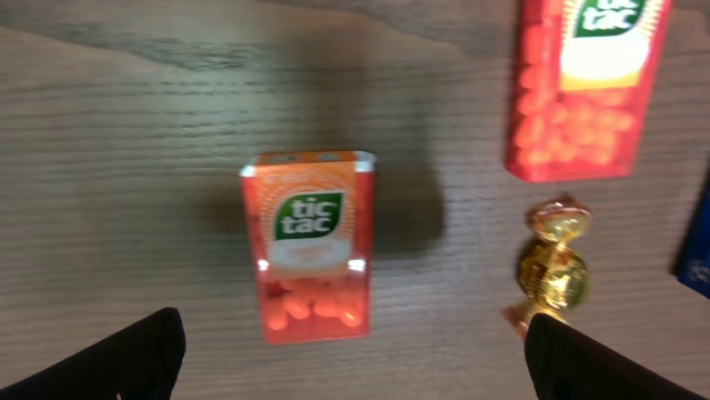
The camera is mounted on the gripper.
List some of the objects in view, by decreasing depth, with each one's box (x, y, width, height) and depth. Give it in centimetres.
1. dark blue packet: [676, 180, 34, 118], 14.0 cm
2. gold wrapped candy: [515, 197, 76, 133], 13.0 cm
3. orange tic tac box: [241, 151, 135, 192], 10.9 cm
4. orange tic tac box: [508, 0, 164, 182], 10.2 cm

